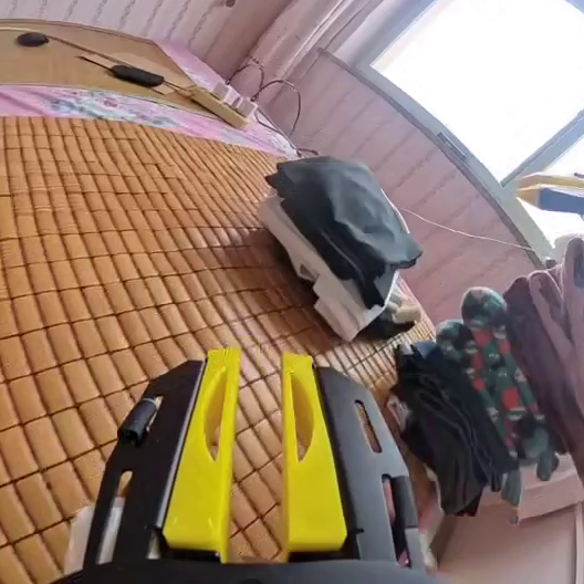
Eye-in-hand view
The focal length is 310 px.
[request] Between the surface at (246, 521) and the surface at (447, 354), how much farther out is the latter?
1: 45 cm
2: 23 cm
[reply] 2: 23 cm
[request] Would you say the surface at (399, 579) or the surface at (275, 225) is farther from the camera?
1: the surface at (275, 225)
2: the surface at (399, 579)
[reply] 1: the surface at (275, 225)
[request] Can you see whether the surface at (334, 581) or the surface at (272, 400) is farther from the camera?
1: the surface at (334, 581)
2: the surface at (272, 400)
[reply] 2: the surface at (272, 400)
